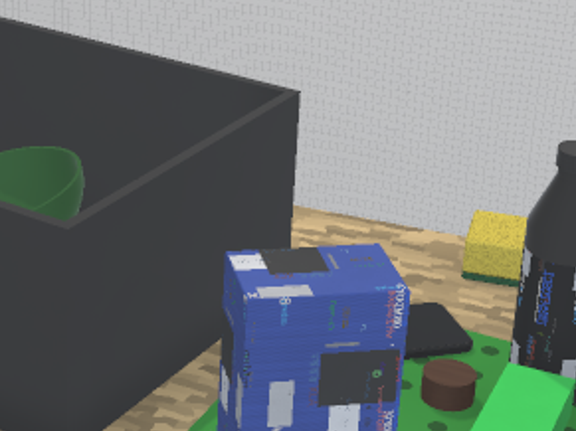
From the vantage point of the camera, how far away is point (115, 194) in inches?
40.91

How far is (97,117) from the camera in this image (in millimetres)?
1327

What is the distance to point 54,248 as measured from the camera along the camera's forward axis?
100.0 cm

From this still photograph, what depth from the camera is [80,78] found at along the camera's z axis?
1.321 meters

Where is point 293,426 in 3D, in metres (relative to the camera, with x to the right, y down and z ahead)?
(0.003, 0.130, 0.999)

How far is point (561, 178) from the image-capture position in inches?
43.78

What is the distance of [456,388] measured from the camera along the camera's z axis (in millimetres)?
1139

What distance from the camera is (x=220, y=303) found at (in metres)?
1.202

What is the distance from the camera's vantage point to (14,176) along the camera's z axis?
50.84 inches

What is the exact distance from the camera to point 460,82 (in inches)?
62.61
